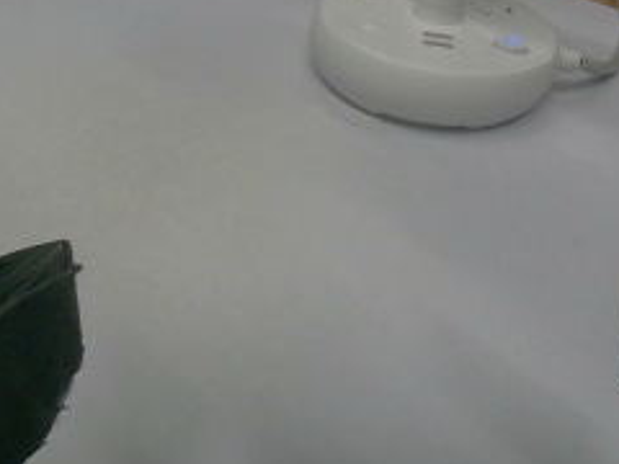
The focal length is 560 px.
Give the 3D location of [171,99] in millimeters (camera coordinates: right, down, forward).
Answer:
(-63, -60, 253)

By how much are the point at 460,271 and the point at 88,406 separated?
12.2cm

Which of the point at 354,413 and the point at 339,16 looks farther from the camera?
the point at 339,16

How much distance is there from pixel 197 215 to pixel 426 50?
0.12 m

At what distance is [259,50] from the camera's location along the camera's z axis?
294 mm

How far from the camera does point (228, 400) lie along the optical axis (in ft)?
0.48

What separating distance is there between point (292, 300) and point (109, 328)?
0.06 meters

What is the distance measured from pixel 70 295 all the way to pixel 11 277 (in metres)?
0.01

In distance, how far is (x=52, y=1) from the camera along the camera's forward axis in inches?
12.50

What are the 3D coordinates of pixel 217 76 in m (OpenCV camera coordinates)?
(-0.045, -0.076, 0.271)

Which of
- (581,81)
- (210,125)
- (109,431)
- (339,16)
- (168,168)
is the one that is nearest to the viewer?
(109,431)

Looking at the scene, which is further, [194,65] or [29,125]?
[194,65]

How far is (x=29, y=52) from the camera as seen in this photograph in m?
0.27

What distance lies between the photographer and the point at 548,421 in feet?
0.50

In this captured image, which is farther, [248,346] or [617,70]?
[617,70]

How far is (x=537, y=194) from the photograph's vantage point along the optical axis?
224 mm

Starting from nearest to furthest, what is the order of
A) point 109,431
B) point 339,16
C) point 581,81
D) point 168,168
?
point 109,431
point 168,168
point 339,16
point 581,81

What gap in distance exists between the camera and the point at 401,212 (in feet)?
0.69

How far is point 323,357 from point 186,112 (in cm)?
13.6

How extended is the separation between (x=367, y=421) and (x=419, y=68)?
0.15 metres

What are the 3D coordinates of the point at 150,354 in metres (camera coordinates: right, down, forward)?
(-0.045, 0.034, 0.156)

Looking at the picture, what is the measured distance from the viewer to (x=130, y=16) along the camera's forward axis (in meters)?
0.31

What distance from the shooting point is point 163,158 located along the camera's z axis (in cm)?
22.1
